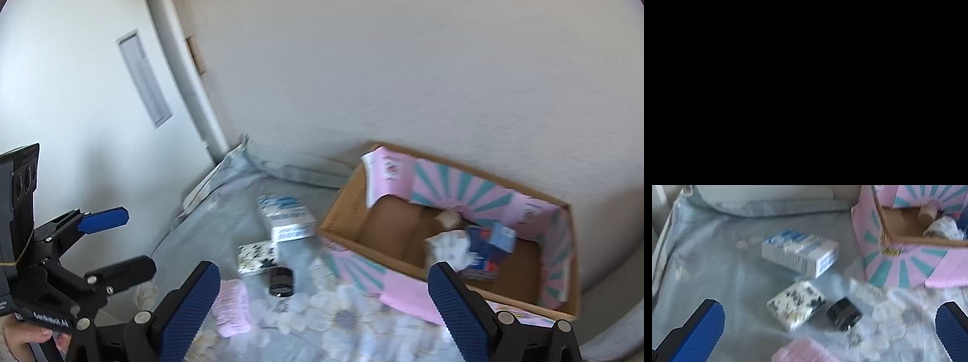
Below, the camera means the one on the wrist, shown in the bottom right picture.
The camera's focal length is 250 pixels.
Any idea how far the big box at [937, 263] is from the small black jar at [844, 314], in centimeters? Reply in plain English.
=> Looks like 14.3 cm.
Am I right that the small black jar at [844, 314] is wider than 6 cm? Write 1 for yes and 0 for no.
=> 0
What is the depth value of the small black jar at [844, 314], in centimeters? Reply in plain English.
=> Roughly 30.6 cm from the viewpoint.
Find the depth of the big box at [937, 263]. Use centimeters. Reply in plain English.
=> Estimated at 31.9 cm.
